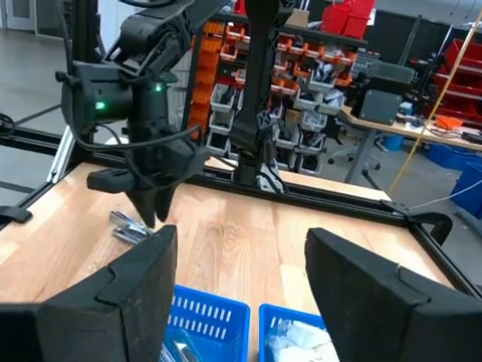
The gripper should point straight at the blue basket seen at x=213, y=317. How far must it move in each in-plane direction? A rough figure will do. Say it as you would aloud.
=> left by zero centimetres and down by twenty-one centimetres
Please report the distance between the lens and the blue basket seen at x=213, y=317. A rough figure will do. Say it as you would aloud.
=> thirty-six centimetres
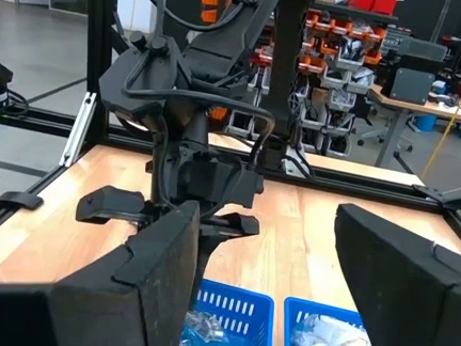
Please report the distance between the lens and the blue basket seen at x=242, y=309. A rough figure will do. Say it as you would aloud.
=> thirty-five centimetres
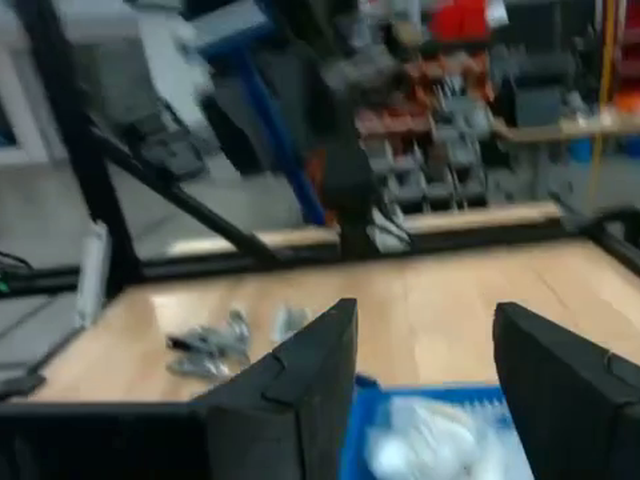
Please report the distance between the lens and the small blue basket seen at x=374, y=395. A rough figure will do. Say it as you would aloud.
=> thirty-one centimetres
